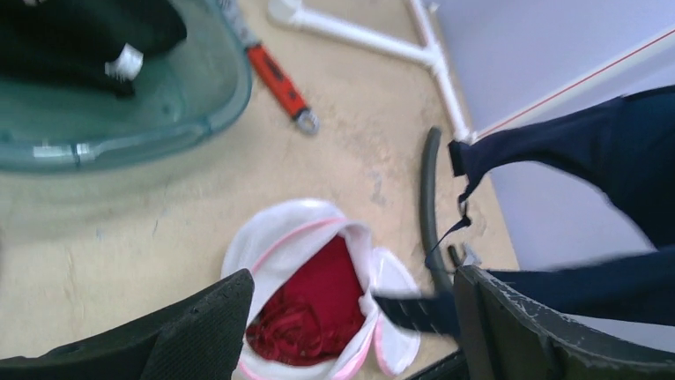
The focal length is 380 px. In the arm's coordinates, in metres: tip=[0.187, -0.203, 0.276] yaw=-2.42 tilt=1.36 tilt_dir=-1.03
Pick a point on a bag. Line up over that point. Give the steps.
Bag: pixel (284, 236)
Spot straight below the gripper: (171, 341)
Error right in the picture ~ 0.055 m
Error up in the picture ~ 0.089 m
Picture right, in the arm's axes = (cos(yaw), sin(yaw)) = (cos(-2.42), sin(-2.42)) = (-0.751, -0.661)
Picture up, in the arm's axes = (-sin(yaw), cos(yaw)) = (0.661, -0.751)
Move = error right * picture right + error up * picture up = 0.055 * (-0.751, -0.661) + 0.089 * (0.661, -0.751) = (0.018, -0.103) m
Goal = tip + move = (0.187, -0.203) + (0.018, -0.103) = (0.205, -0.306) m
Length of the move = sqrt(0.018**2 + (-0.103)**2) = 0.105 m
Lined up before moving (within 0.02 m)? 0.105 >= 0.02, so no
